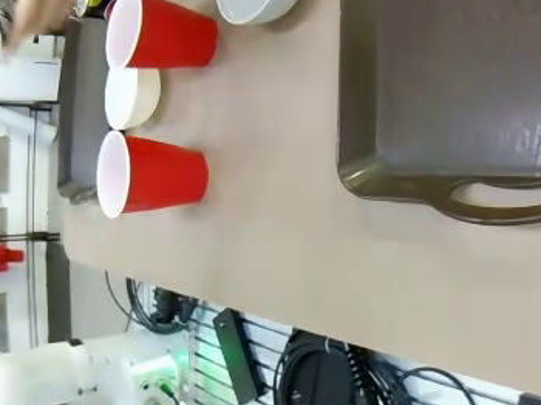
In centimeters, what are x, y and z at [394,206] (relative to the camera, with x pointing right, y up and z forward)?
(9.7, -0.2, 43.2)

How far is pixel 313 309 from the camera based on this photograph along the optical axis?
0.509 meters

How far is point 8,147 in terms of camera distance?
3883mm

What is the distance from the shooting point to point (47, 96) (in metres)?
3.905

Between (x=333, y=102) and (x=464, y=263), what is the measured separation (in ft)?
0.622

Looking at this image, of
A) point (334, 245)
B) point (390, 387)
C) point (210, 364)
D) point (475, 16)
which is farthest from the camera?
point (210, 364)

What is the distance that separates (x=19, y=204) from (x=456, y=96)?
13.594ft

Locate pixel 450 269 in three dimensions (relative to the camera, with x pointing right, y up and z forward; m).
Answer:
(0.130, -0.047, 0.388)

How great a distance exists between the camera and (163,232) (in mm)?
752

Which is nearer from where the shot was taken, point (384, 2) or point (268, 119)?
point (384, 2)

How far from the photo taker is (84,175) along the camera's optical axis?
3.315 ft

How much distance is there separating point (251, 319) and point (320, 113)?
0.434 metres

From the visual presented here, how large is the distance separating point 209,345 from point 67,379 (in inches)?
10.42

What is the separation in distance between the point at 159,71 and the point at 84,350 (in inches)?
20.46

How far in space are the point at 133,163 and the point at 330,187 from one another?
0.710 feet

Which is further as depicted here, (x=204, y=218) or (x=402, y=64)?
(x=204, y=218)

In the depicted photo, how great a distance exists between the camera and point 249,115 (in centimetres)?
59.0

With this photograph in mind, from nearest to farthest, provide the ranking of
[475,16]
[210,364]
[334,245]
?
1. [475,16]
2. [334,245]
3. [210,364]

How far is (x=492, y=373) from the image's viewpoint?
355 millimetres

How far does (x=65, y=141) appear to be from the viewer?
1065 mm

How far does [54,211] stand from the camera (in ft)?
13.598

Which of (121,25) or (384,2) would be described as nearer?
(384,2)

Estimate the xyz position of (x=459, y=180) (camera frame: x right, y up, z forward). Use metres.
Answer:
(0.132, 0.018, 0.380)
